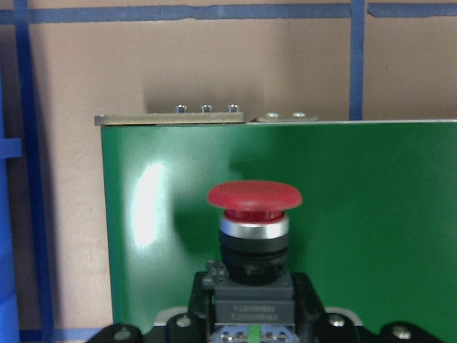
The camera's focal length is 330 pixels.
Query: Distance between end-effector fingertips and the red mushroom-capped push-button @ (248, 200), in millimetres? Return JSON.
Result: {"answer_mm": 52}
